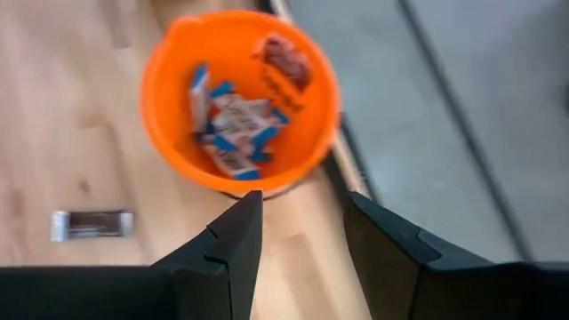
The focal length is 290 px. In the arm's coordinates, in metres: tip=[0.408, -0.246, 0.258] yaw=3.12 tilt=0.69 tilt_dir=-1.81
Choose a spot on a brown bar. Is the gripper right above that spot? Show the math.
Brown bar: pixel (92, 223)
Spot straight below the gripper: (255, 238)
Error right in the picture ≈ -0.181 m
Error up in the picture ≈ 0.014 m
Picture right, in the arm's axes = (cos(yaw), sin(yaw)) = (cos(3.12), sin(3.12)) = (-1.000, 0.022)
Picture up, in the arm's axes = (-sin(yaw), cos(yaw)) = (-0.022, -1.000)
Move = error right · picture right + error up · picture up = -0.181 · (-1.000, 0.022) + 0.014 · (-0.022, -1.000) = (0.181, -0.018) m
New position = tip + move = (0.408, -0.246) + (0.181, -0.018) = (0.589, -0.264) m
Distance to move = √(0.181² + (-0.018)²) = 0.182 m
Lined up (within 0.02 m)? 0.182 ≥ 0.02, so no
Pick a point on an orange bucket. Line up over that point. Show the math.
Orange bucket: pixel (169, 116)
Spot straight below the gripper: (255, 238)
Error right in the picture ≈ -0.092 m
Error up in the picture ≈ 0.105 m
Picture right, in the arm's axes = (cos(yaw), sin(yaw)) = (cos(3.12), sin(3.12)) = (-1.000, 0.022)
Picture up, in the arm's axes = (-sin(yaw), cos(yaw)) = (-0.022, -1.000)
Move = error right · picture right + error up · picture up = -0.092 · (-1.000, 0.022) + 0.105 · (-0.022, -1.000) = (0.090, -0.107) m
New position = tip + move = (0.408, -0.246) + (0.090, -0.107) = (0.498, -0.353) m
Distance to move = √(0.090² + (-0.107)²) = 0.140 m
Lined up before the move (within 0.02 m)? 0.140 ≥ 0.02, so no
